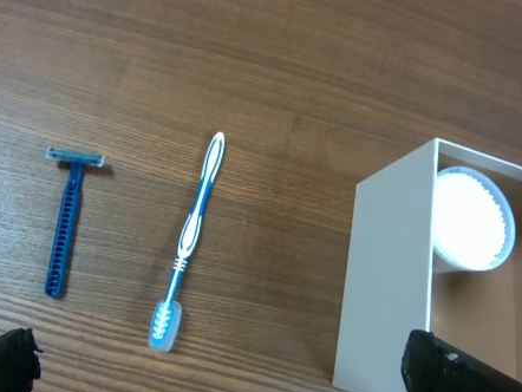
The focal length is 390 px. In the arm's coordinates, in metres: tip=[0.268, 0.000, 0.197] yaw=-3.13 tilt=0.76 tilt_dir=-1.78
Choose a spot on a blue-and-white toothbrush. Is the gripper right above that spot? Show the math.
Blue-and-white toothbrush: at (167, 318)
Spot straight below the gripper: (162, 332)
Offset right in the picture ≈ 0.003 m
Offset up in the picture ≈ 0.010 m
Picture right, in the arm's axes = (cos(yaw), sin(yaw)) = (cos(-3.13), sin(-3.13)) = (-1.000, -0.012)
Picture up, in the arm's axes = (-sin(yaw), cos(yaw)) = (0.012, -1.000)
Move = offset right · picture right + offset up · picture up = 0.003 · (-1.000, -0.012) + 0.010 · (0.012, -1.000) = (-0.003, -0.010) m
Target = tip + move = (0.268, 0.000) + (-0.003, -0.010) = (0.265, -0.010) m
Distance to move = √((-0.003)² + (-0.010)²) = 0.010 m
Lined up (within 0.02 m)? 0.010 < 0.02, so yes
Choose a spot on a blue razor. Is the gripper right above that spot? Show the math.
Blue razor: at (77, 158)
Spot straight below the gripper: (162, 332)
Offset right in the picture ≈ -0.073 m
Offset up in the picture ≈ 0.129 m
Picture right, in the arm's axes = (cos(yaw), sin(yaw)) = (cos(-3.13), sin(-3.13)) = (-1.000, -0.012)
Picture up, in the arm's axes = (-sin(yaw), cos(yaw)) = (0.012, -1.000)
Move = offset right · picture right + offset up · picture up = -0.073 · (-1.000, -0.012) + 0.129 · (0.012, -1.000) = (0.075, -0.128) m
Target = tip + move = (0.268, 0.000) + (0.075, -0.128) = (0.343, -0.128) m
Distance to move = √(0.075² + (-0.128)²) = 0.148 m
Lined up (within 0.02 m)? 0.148 ≥ 0.02, so no
